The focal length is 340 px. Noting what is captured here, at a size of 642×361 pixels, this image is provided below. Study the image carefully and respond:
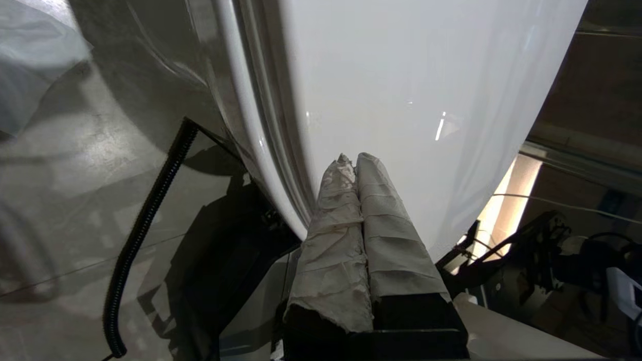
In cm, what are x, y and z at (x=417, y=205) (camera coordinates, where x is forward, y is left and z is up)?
(29.3, -8.4, -2.2)

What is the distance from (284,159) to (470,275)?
1.498 feet

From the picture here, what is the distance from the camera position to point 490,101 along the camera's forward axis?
0.30m

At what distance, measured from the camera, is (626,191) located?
3.448ft

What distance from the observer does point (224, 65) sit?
0.19m

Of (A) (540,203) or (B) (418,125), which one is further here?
(A) (540,203)

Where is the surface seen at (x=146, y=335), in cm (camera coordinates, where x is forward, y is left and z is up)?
(69.0, 36.4, -32.3)

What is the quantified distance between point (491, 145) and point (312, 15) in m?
0.26

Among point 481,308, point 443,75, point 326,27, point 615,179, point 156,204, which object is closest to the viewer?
point 326,27

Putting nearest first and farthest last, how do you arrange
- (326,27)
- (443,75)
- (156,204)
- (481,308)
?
(326,27) < (443,75) < (481,308) < (156,204)

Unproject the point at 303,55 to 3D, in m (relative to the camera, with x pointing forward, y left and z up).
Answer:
(0.157, 0.008, 0.058)

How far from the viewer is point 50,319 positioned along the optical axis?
1.856 ft

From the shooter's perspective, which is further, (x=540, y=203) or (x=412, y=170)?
(x=540, y=203)

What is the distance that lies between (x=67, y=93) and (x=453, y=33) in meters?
0.51

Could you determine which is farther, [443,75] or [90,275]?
[90,275]

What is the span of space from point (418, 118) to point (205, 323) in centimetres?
48.1

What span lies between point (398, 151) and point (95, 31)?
0.48m

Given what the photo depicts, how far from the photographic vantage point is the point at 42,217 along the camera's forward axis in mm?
501

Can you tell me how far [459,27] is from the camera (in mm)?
230

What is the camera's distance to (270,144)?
8.18 inches

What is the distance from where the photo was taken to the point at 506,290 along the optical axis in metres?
0.55

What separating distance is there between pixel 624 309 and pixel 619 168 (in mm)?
780

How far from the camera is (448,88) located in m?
0.25
